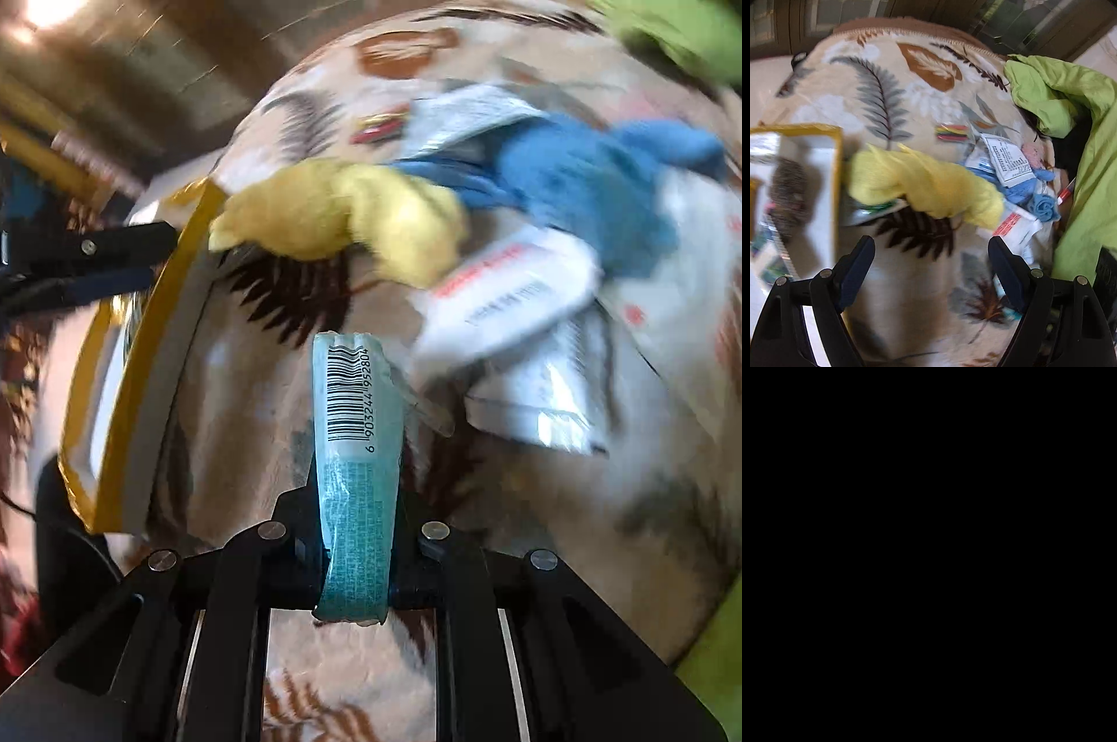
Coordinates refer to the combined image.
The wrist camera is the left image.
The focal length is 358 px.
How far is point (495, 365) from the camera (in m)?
0.12
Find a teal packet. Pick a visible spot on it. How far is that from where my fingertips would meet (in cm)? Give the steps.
Where the fingertips would meet: at (353, 476), depth ≈ 12.9 cm
Teal packet: at (357, 405), depth ≈ 8.4 cm
Ahead = object depth − fingertip depth = 8.4 − 12.9 = -4.5 cm
Right of the fingertips ≈ 0.1 cm
Down from the fingertips ≈ -3.0 cm
Straight-line distance = √(ahead² + right² + down²) = √((-4.5)² + 0.1² + (-3.0)²) = 5.4 cm
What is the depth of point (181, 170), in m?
1.72
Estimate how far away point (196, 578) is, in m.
0.07
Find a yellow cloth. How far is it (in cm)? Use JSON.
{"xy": [348, 223], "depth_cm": 15.4}
